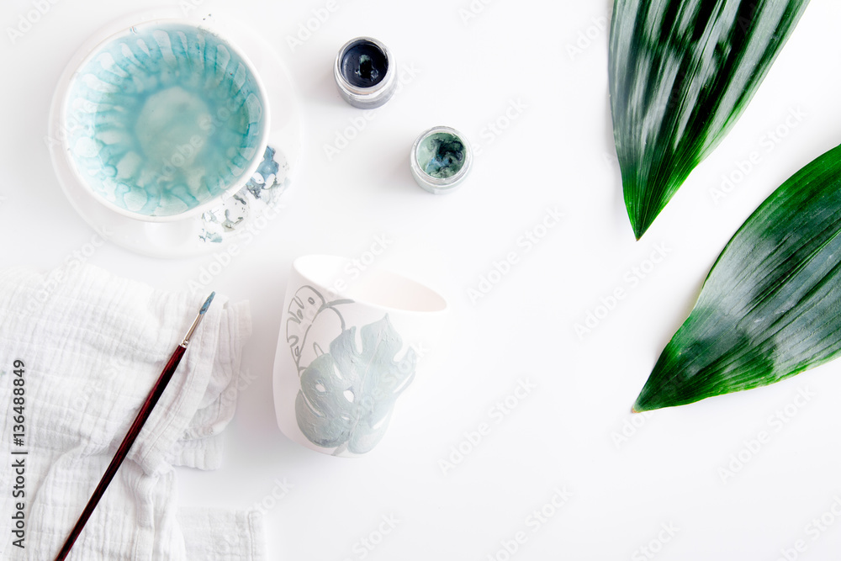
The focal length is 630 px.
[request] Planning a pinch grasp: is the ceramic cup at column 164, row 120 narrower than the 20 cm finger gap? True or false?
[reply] True
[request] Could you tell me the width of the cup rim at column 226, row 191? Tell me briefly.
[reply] Looks like 11.3 cm.
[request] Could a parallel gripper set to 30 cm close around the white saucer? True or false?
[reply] True
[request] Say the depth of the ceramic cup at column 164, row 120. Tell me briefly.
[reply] 36.8 cm, roughly.
